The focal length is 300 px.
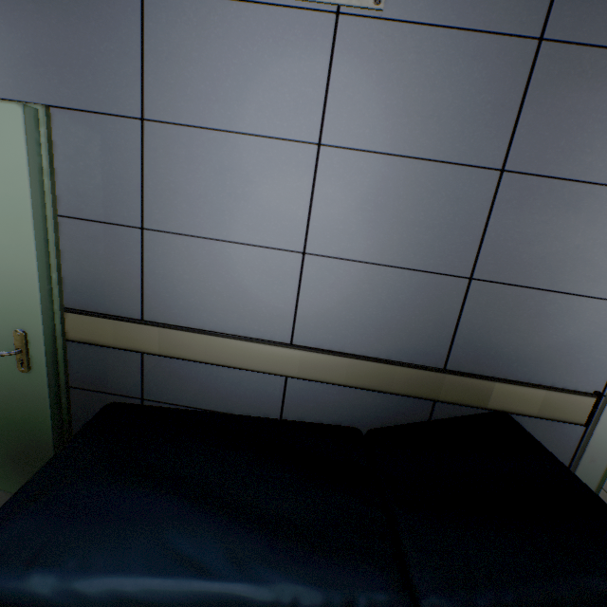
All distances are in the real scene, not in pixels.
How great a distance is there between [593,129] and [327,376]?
1.59 meters

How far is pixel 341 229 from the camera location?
1447 millimetres

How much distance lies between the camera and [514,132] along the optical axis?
4.25ft

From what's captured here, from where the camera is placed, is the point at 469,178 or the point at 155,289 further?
the point at 155,289

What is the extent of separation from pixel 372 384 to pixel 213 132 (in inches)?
56.6

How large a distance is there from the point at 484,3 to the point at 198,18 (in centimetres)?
115

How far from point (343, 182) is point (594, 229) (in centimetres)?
115

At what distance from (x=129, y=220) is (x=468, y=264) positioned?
1.66 m

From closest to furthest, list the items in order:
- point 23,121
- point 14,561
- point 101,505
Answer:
point 14,561 < point 101,505 < point 23,121

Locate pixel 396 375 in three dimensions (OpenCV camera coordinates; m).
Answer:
(0.48, 0.37, 1.56)

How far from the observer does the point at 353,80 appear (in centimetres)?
129

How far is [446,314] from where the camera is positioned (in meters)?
1.52

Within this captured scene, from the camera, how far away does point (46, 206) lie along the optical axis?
1.34 metres

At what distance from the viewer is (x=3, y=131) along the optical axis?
4.01 ft

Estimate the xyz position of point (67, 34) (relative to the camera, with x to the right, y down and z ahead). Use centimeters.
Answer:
(-102, -116, 131)

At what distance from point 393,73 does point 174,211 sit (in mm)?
1143

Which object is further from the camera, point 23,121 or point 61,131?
point 61,131

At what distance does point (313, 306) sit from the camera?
1555 millimetres

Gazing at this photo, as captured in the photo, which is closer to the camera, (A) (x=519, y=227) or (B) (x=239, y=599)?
(B) (x=239, y=599)

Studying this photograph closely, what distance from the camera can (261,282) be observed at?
1.54 meters

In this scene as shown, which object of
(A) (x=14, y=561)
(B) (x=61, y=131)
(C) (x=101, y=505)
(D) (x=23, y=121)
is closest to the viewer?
(A) (x=14, y=561)

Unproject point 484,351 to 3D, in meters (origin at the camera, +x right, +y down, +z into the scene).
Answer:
(0.92, 0.25, 1.55)

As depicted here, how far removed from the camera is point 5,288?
141 cm
